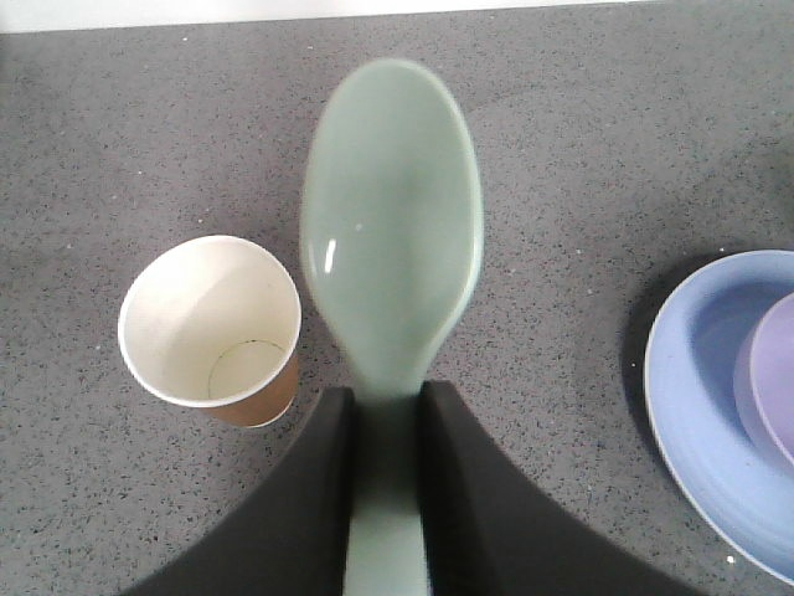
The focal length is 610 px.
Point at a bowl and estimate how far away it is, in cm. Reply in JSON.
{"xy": [776, 386], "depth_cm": 41.4}
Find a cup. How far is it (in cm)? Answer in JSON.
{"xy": [212, 325], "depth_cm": 38.9}
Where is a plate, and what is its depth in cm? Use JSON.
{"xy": [695, 374], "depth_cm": 41.6}
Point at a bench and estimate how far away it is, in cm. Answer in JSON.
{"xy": [113, 149], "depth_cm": 50.0}
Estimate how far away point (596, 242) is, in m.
0.471
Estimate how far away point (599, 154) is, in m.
0.508
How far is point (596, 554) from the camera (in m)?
0.064
